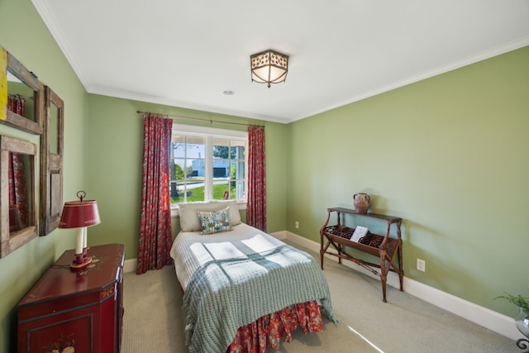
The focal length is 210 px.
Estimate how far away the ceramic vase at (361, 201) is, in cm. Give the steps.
Endpoints: (361, 192), (361, 213)
Actual span ≈ 27.7 cm
Span in the image = 213 − 192 = 21 px
Distance = focal length × actual span ÷ span in the image = 210 × 27.7 ÷ 21 = 277.0 cm
